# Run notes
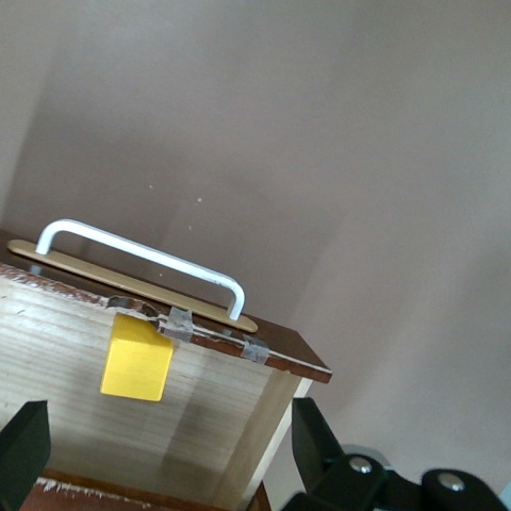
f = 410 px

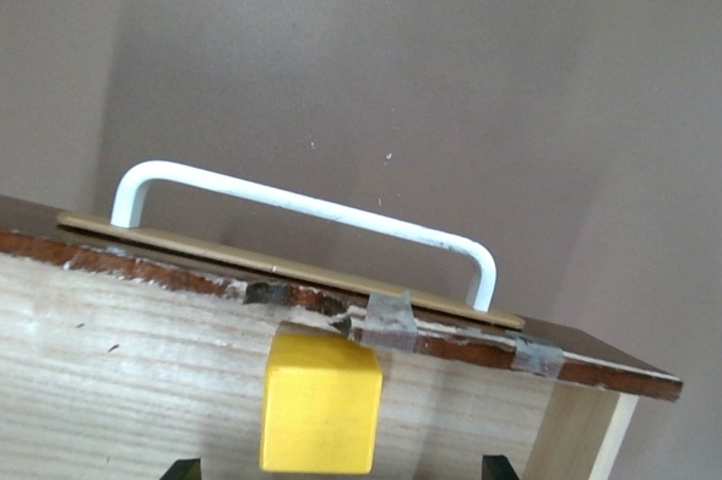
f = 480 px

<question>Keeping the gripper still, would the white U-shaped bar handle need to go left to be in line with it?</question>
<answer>no</answer>
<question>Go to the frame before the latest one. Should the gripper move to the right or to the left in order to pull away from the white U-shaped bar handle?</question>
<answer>right</answer>
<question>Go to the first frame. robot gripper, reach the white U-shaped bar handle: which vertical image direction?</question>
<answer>up</answer>
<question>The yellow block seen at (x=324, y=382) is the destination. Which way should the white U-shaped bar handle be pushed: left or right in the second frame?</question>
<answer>right</answer>
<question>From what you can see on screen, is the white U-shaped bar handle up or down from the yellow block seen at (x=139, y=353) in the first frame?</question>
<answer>up</answer>
